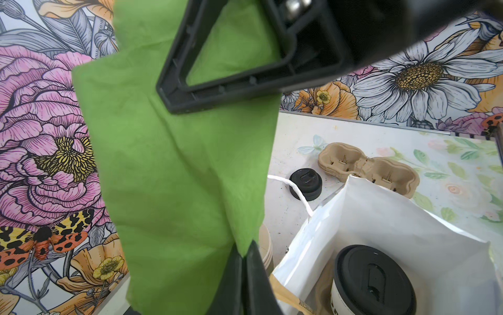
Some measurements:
How far should the end effector advance along its axis to be level with the loose lid in cm? Use a full sentence. To be level with the loose lid, the gripper must still advance 33.2 centimeters.
How far should the end effector advance along its axis to be level with the takeout coffee in cm? Use a full sentence. To be level with the takeout coffee, the gripper must still advance 6.5 centimeters.
How far should the end effector advance along its axis to be level with the paper bag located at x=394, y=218 in cm? Use a full sentence. To be level with the paper bag, the gripper must still advance 8.3 centimeters.
